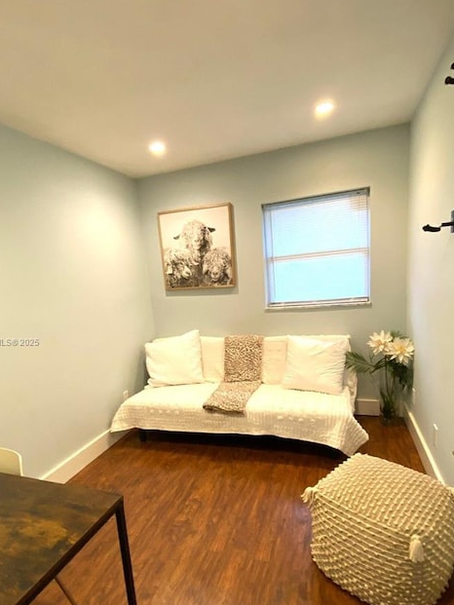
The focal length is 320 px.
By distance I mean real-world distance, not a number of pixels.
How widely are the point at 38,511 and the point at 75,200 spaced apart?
7.81ft

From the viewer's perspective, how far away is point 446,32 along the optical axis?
1.74 m

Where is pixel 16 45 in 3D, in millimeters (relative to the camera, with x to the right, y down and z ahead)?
(-935, -1118, 1582)

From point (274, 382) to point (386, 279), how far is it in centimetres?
135

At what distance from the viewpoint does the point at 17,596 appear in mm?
679

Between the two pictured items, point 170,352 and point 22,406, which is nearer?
point 22,406

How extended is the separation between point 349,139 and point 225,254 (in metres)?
1.42

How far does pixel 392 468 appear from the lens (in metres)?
1.47

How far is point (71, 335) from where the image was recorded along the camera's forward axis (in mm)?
2538

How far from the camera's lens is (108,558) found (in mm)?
1544

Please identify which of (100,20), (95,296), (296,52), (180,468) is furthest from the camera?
(95,296)

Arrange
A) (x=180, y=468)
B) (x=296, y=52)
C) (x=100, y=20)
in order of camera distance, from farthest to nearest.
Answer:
(x=180, y=468), (x=296, y=52), (x=100, y=20)

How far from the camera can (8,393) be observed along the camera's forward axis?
201 cm

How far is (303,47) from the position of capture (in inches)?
69.8

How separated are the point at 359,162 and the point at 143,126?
1779mm

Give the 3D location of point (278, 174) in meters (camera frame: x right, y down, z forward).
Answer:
(0.46, -1.13, 3.13)

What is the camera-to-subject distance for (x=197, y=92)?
6.78 feet

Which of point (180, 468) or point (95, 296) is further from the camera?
point (95, 296)

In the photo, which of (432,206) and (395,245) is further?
(395,245)

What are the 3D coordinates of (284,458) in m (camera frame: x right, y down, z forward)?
(0.46, 1.24, 2.43)

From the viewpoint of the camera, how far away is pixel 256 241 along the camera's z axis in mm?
3235

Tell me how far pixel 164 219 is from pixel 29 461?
2450 millimetres

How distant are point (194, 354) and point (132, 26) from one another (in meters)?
2.33
